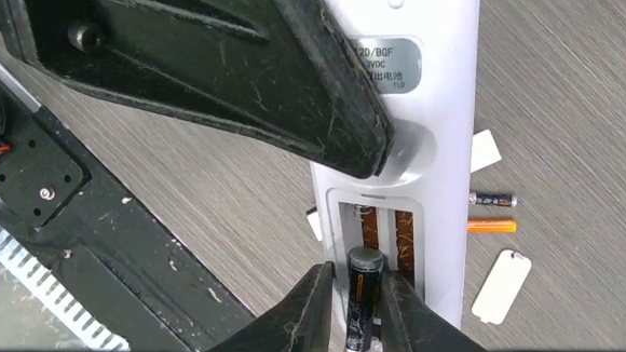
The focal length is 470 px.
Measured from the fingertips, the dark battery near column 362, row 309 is 0.012 m away.
